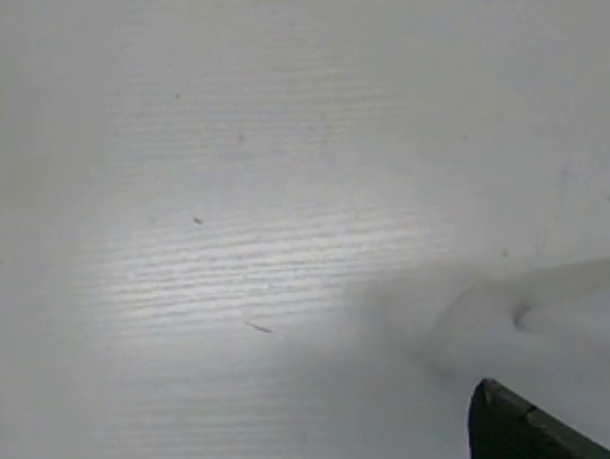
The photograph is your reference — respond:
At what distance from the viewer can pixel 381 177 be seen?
0.379m

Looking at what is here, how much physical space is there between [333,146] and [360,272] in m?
0.059

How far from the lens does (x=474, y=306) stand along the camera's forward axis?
371mm

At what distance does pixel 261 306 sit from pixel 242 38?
12.4 centimetres

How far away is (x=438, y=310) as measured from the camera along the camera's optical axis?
372 mm

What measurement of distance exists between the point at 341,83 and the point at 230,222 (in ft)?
0.265

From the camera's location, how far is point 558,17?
0.378 metres

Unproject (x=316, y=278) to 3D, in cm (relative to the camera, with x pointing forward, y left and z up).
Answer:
(37.7, -0.5, -2.3)

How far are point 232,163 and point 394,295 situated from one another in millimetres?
96

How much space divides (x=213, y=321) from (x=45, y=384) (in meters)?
0.087

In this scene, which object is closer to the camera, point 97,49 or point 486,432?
point 486,432

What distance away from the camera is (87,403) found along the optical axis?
0.381 m

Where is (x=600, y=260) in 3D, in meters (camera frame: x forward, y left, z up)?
(0.368, -0.129, -0.014)

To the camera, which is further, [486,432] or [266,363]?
[266,363]

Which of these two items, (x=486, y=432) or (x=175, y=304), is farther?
(x=175, y=304)

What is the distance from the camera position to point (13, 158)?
1.291ft

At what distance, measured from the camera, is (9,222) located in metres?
0.391

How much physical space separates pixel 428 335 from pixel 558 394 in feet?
0.204

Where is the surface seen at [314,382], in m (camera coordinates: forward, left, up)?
(0.374, -0.004, -0.070)

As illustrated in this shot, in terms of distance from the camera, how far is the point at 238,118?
1.267 feet

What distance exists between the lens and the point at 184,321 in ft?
1.249
